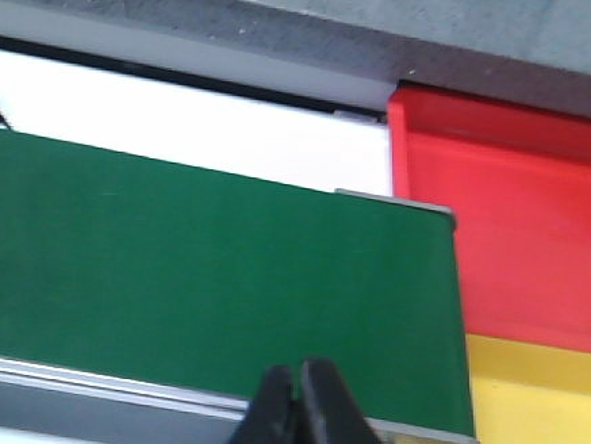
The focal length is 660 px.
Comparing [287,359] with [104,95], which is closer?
[287,359]

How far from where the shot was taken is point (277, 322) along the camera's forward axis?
33.6 cm

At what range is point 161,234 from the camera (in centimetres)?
36.0

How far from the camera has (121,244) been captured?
0.351 m

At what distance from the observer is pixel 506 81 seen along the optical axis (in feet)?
1.733

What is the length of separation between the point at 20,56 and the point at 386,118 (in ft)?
1.025

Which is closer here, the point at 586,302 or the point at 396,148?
the point at 586,302

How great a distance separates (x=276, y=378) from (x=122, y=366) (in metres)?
0.217

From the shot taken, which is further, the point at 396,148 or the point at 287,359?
the point at 396,148

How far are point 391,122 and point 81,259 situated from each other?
0.291 m

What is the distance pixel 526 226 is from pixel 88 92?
14.33 inches

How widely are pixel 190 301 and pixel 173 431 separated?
64 millimetres

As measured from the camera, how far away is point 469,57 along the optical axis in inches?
20.31

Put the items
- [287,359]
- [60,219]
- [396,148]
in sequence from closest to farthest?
[287,359], [60,219], [396,148]

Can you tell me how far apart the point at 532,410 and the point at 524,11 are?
13.44 inches

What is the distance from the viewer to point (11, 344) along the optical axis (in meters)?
0.301

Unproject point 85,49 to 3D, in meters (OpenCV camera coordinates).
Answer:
(-0.175, -0.144, 0.560)

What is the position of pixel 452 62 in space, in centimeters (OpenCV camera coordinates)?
(12.2, -12.3, 52.1)

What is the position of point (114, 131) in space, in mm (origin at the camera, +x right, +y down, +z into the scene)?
(-140, -69, 516)

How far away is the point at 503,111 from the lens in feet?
1.827

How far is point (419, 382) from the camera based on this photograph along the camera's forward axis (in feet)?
1.067

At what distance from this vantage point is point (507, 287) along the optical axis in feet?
1.539

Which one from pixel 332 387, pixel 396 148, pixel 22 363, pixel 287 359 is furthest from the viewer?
pixel 396 148
